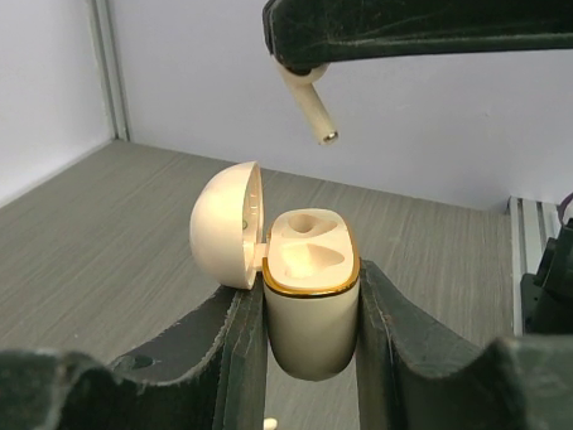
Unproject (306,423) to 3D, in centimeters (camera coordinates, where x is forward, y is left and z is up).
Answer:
(43.5, -1.8, -18.2)

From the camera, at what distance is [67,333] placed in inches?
20.69

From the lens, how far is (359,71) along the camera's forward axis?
75.1 cm

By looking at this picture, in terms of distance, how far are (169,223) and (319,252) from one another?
0.608 metres

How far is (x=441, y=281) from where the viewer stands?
1.965 ft

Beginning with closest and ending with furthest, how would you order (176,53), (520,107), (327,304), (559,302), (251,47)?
(327,304)
(559,302)
(520,107)
(251,47)
(176,53)

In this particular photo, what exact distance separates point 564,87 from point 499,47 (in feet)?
2.177

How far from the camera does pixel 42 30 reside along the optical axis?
775 mm

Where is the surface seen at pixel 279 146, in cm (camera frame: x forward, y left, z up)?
(86.5, 1.1, 11.9)

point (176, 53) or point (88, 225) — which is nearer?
point (88, 225)

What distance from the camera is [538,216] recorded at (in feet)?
2.381

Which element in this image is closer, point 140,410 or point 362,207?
point 140,410

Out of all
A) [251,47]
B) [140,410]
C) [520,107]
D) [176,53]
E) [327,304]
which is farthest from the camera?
[176,53]

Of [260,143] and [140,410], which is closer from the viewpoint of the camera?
[140,410]

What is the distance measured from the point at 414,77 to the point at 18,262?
58.9 centimetres

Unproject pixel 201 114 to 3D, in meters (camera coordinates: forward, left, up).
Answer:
(0.893, 0.150, 0.180)

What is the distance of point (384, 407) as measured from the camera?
0.072 metres

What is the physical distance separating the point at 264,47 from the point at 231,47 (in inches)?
2.30

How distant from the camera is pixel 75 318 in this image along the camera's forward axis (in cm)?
54.5

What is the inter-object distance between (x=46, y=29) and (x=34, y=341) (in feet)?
1.655

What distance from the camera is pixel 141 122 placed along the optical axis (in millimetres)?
952

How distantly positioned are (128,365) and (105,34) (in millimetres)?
917

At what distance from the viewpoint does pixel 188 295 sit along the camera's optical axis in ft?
1.892
